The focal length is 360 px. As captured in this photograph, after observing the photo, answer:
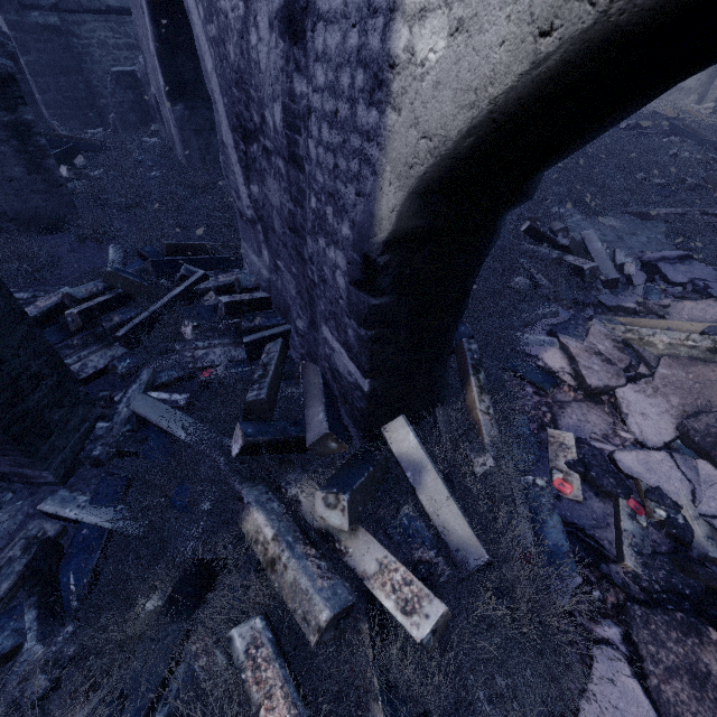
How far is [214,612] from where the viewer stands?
218 cm

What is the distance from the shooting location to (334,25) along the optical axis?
4.86 ft

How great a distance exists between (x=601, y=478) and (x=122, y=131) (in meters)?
12.6

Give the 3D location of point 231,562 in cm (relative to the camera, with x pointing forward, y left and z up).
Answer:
(238, 85, -136)

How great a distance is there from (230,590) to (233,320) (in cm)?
293

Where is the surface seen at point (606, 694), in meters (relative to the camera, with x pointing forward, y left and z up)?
(2.02, -1.40, -1.89)

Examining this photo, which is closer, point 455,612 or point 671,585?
point 455,612

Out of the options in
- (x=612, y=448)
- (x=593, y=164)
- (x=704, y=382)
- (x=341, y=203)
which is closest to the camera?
(x=341, y=203)

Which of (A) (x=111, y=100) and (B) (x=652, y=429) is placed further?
(A) (x=111, y=100)

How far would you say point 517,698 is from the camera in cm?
193

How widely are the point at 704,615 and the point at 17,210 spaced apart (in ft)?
30.2

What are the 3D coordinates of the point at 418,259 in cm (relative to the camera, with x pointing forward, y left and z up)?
(188, -32, 52)

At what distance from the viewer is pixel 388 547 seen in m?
2.34

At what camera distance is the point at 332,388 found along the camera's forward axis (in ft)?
10.4

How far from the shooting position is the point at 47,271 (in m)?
4.96

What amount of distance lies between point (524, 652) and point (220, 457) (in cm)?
229

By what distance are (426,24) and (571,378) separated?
3.63 metres

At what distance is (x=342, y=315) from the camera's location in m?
2.37

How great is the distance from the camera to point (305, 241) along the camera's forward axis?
8.75ft

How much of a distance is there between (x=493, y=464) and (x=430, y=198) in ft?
6.98

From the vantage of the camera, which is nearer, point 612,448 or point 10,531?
point 10,531

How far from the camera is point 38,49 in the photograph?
9.82 m

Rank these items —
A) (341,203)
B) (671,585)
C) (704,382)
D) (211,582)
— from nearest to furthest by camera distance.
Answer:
(341,203) < (211,582) < (671,585) < (704,382)
